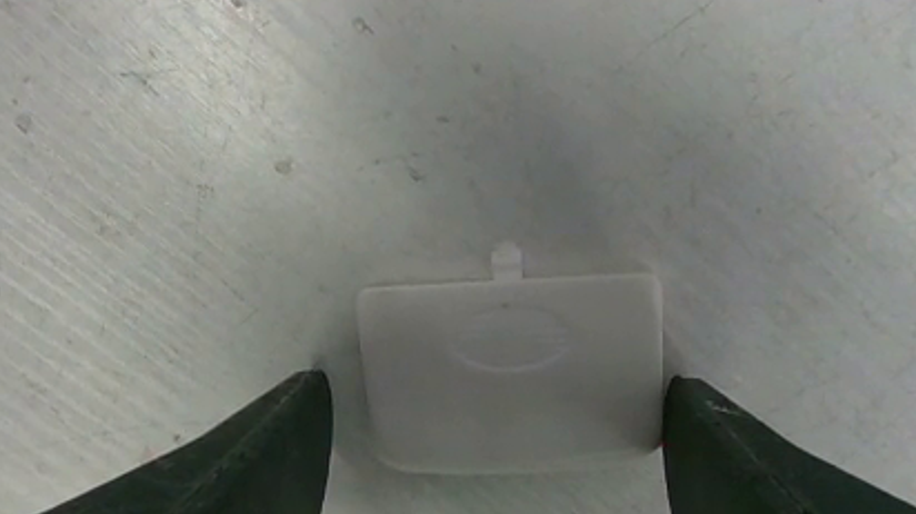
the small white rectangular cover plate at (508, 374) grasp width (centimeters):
5.0
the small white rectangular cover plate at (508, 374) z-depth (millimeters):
150
